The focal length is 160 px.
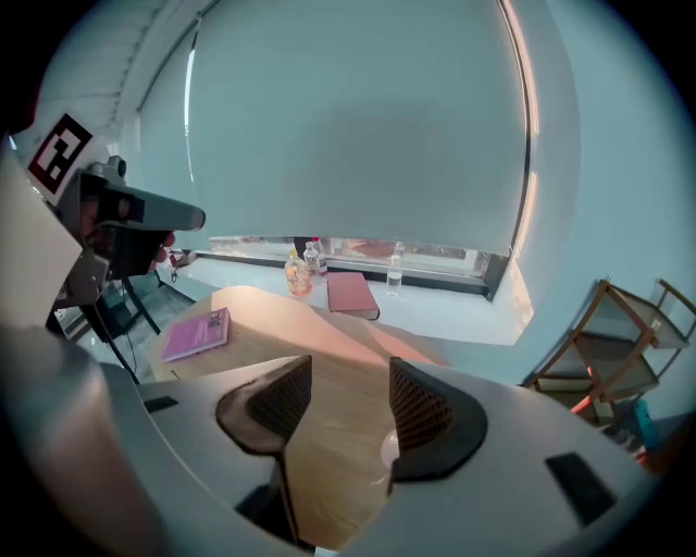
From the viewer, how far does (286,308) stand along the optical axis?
0.549 m

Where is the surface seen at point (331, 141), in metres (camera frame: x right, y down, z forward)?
(-0.067, -0.470, 0.483)

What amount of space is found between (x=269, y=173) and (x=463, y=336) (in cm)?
99.6

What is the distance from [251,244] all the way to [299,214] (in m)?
0.694

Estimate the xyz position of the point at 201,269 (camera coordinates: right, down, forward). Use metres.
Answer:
(-1.220, -0.049, 1.076)

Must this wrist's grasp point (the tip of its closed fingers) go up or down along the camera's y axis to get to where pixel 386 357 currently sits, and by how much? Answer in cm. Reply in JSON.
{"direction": "down", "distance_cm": 14.9}

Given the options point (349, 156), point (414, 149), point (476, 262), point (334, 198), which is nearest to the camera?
point (414, 149)

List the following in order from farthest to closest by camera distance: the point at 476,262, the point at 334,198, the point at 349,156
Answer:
the point at 476,262
the point at 334,198
the point at 349,156

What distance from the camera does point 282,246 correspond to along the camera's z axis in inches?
42.25

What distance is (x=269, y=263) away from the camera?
3.305ft

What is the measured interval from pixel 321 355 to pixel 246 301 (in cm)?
40.8

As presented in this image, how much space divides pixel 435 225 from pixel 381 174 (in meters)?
0.260

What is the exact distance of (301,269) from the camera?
0.677 meters

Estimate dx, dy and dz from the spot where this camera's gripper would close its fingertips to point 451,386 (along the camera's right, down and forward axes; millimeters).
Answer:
(54, -1, -46)

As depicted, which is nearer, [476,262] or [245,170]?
[245,170]

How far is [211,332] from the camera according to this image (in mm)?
406

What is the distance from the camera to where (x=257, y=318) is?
0.506 meters

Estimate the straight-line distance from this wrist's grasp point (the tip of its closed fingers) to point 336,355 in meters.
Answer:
0.317

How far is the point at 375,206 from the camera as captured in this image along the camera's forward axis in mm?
561

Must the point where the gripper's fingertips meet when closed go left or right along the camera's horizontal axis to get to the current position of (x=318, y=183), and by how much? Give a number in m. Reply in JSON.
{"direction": "left", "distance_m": 0.116}

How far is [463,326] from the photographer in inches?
20.28

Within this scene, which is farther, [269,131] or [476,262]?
[476,262]

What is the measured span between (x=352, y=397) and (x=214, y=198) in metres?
1.180

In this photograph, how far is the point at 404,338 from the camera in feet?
1.380

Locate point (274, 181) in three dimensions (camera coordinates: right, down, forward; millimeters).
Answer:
(-326, -407, 615)

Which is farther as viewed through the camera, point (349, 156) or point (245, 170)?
point (245, 170)

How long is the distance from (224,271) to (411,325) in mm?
1226
